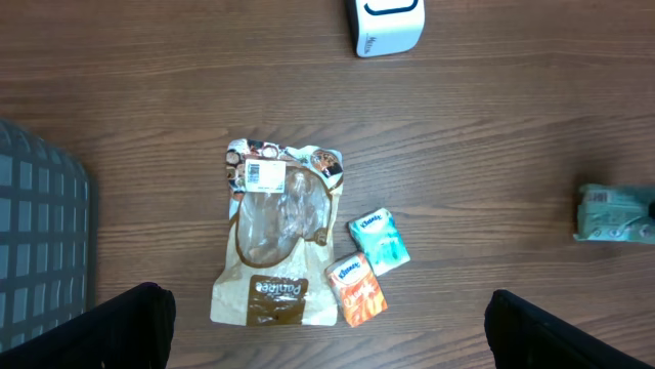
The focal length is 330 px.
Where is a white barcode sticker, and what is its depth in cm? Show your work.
Position in the image: (264, 170)
Edge pixels: (246, 175), (284, 177)
Size in pixels = √((284 - 246)² + (177 - 175)²) = 38 px
Physical size ≈ 4.7 cm
Depth = focal length · physical size / size in pixels = 330 · 4.7 / 38 = 40.8 cm
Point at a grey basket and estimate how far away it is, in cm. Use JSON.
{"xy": [48, 204], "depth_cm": 31.1}
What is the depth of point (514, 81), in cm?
49.0
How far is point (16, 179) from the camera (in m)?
0.270
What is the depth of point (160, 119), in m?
0.442
